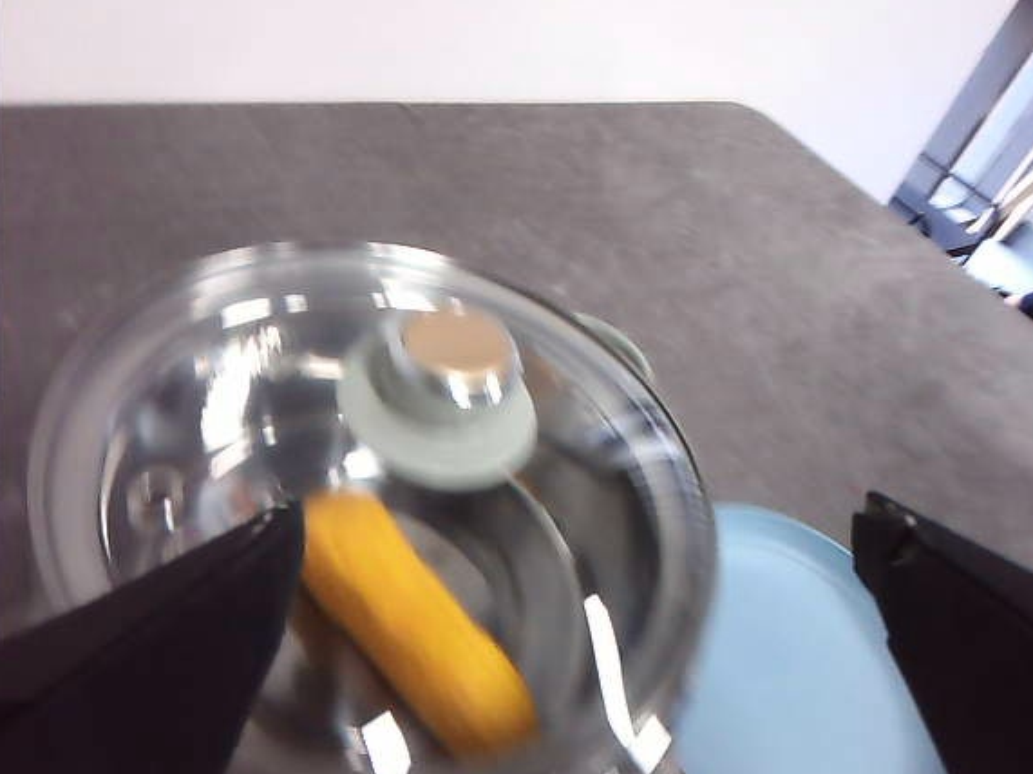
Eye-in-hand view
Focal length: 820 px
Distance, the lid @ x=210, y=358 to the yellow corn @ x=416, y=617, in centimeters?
Somewhere around 13.1 cm.

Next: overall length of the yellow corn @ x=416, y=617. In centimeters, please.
Around 12.5 cm, longest side.

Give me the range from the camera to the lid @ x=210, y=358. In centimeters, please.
It's about 32.7 cm away.

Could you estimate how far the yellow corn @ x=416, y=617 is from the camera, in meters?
It's about 0.314 m away.

